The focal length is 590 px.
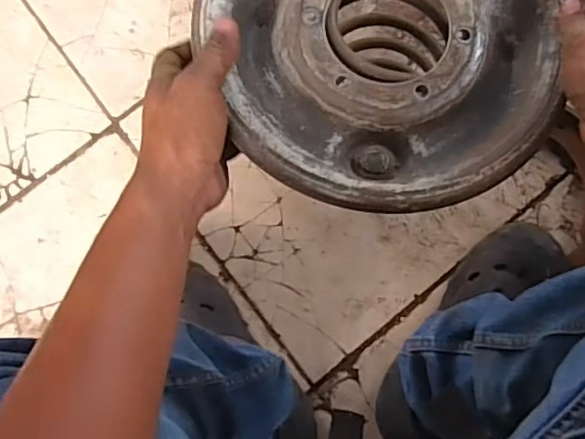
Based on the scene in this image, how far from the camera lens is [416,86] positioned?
40.8cm

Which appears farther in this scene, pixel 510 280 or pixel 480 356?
pixel 510 280

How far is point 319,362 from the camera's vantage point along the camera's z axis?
713 millimetres

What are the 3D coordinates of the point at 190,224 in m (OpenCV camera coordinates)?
(-0.059, 0.001, 0.373)

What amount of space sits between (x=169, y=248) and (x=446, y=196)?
177 millimetres

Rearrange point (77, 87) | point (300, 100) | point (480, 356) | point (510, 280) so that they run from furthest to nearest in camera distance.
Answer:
point (77, 87) > point (510, 280) > point (480, 356) > point (300, 100)

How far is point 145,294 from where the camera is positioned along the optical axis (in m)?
0.346

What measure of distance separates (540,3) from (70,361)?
38.6 cm

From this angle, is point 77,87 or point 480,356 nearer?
point 480,356

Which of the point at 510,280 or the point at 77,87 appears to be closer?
the point at 510,280

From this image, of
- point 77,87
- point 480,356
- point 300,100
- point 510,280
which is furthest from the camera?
point 77,87

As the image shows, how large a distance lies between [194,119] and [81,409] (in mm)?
163

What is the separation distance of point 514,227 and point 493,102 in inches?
10.96

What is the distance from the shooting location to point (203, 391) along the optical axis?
54.0 cm

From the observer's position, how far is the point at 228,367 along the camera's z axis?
0.577 meters

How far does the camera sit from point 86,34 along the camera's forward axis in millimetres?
784

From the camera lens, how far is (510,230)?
66.1cm

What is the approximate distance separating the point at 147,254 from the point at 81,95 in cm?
50.7

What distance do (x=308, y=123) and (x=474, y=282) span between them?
324 millimetres

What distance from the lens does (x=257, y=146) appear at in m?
0.395

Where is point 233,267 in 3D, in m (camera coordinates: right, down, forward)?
(-0.066, 0.054, 0.739)

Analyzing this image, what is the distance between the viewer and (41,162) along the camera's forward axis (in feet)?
2.586

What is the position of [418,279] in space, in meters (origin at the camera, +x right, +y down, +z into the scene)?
(0.154, 0.069, 0.704)
